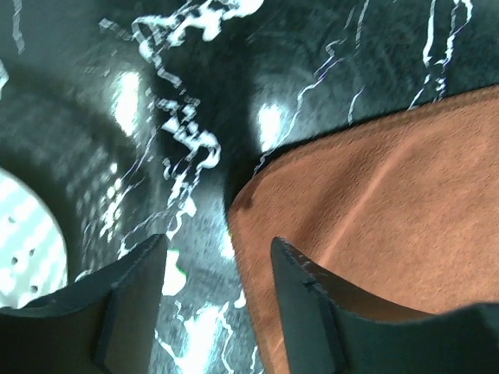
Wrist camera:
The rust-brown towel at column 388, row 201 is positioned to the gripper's right.
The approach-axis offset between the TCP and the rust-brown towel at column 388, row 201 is 4 cm.
